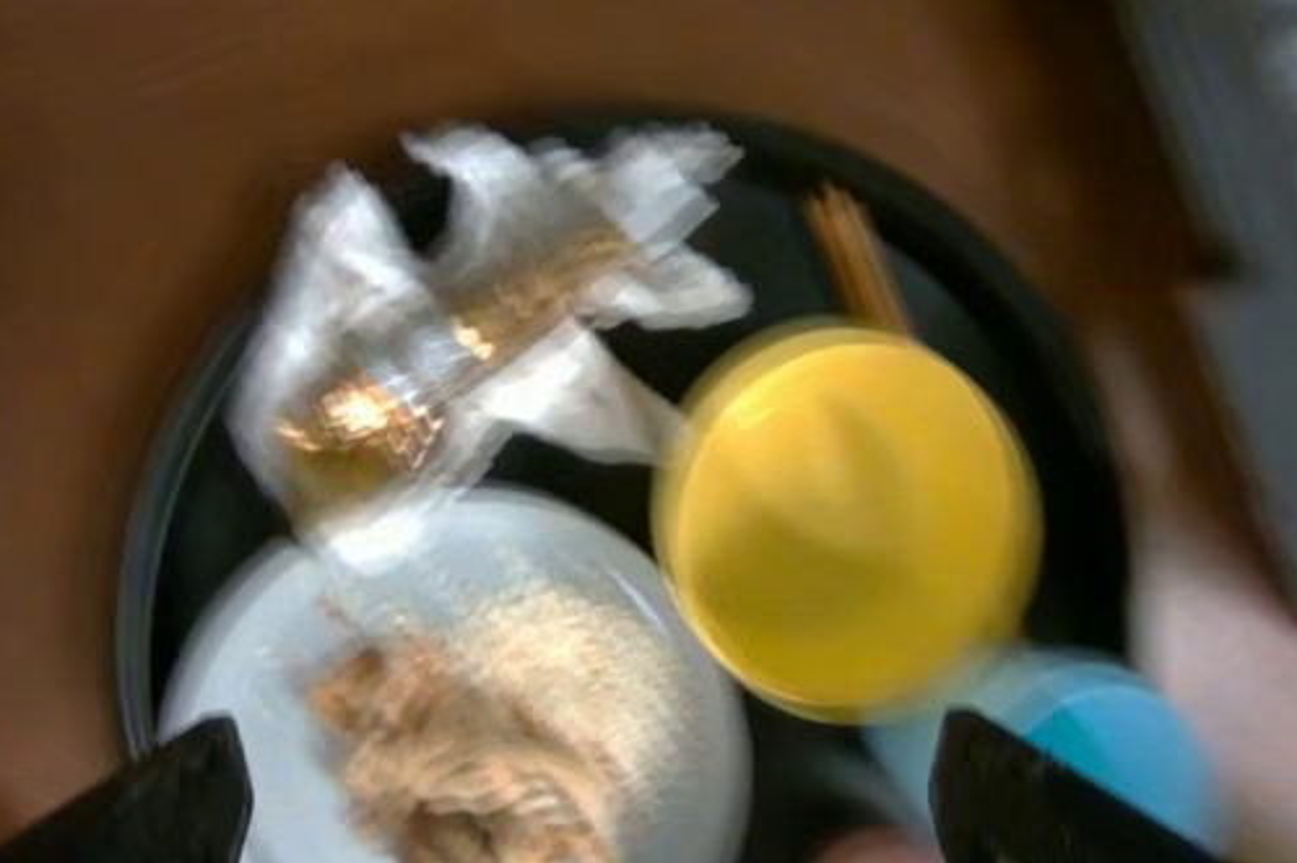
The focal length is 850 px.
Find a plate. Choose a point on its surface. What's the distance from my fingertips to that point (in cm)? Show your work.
Where the fingertips would meet: at (591, 761), depth: about 9.5 cm
Plate: at (274, 708), depth: about 27.7 cm
Ahead = object depth - fingertip depth = 27.7 - 9.5 = 18.2 cm
Right of the fingertips: about -10.6 cm
Down from the fingertips: about 4.7 cm
Straight-line distance = sqrt(ahead^2 + right^2 + down^2) = sqrt(18.2^2 + (-10.6)^2 + 4.7^2) = 21.6 cm
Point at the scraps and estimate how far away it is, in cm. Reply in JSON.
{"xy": [456, 770], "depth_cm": 27.8}
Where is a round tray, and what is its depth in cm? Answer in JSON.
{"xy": [149, 554], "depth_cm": 26.8}
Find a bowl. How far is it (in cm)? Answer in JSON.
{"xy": [843, 513], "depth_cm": 31.4}
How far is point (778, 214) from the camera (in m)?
0.31
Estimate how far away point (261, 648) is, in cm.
27.3
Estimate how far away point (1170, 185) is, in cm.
33.7
